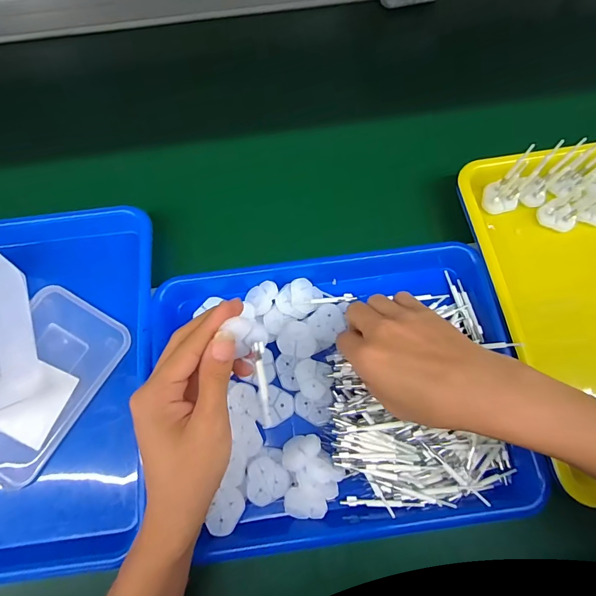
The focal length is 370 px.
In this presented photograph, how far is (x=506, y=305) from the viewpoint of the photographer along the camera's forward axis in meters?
0.353

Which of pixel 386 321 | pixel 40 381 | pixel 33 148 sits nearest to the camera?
pixel 386 321

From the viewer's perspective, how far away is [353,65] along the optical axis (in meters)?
0.656

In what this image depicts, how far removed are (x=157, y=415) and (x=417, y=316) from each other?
191mm

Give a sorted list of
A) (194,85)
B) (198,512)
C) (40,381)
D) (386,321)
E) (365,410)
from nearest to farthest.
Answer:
(198,512) < (386,321) < (365,410) < (40,381) < (194,85)

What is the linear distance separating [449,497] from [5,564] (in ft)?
1.317

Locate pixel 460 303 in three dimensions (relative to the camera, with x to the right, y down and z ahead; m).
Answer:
(0.164, 0.005, 0.378)

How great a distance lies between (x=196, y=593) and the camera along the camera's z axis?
0.331 meters

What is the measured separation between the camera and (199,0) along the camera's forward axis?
0.615 metres

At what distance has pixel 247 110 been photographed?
0.703 meters

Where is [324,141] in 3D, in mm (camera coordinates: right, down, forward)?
(52, -302, 723)

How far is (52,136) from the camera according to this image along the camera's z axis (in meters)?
0.552

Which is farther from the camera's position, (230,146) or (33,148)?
(230,146)

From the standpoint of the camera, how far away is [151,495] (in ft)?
0.795

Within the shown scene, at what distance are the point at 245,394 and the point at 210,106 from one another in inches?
22.16

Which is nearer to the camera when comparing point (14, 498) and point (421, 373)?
point (421, 373)

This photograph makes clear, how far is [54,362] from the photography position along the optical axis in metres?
0.365

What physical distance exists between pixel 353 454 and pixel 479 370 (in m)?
0.133

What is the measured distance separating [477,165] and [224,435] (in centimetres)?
36.1

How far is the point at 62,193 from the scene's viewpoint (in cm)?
54.1

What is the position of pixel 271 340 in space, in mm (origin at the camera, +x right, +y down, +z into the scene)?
(-26, 41, 361)

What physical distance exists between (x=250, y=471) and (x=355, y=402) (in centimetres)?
11.0

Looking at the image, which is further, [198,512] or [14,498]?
[14,498]
